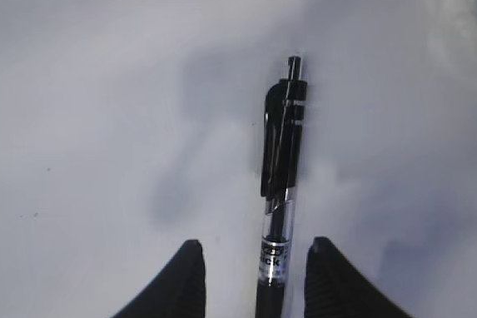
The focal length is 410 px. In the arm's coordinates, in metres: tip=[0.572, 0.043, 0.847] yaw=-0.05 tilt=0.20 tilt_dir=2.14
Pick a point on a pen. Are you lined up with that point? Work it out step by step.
Pen: at (280, 231)
Spot straight below the gripper: (264, 197)
Gap right in the image ≈ 0.007 m
Gap up in the image ≈ -0.015 m
Image right, in the arm's axes = (cos(yaw), sin(yaw)) = (cos(-0.05), sin(-0.05)) = (0.999, -0.050)
Image up, in the arm's axes = (-sin(yaw), cos(yaw)) = (0.050, 0.999)
Move = gap right × image right + gap up × image up = 0.007 × (0.999, -0.050) + (-0.015) × (0.050, 0.999) = (0.006, -0.015) m
New position = tip + move = (0.572, 0.043) + (0.006, -0.015) = (0.578, 0.028) m
Distance to move = √(0.006² + (-0.015)²) = 0.016 m
Lined up (within 0.02 m)? 0.016 < 0.02, so yes
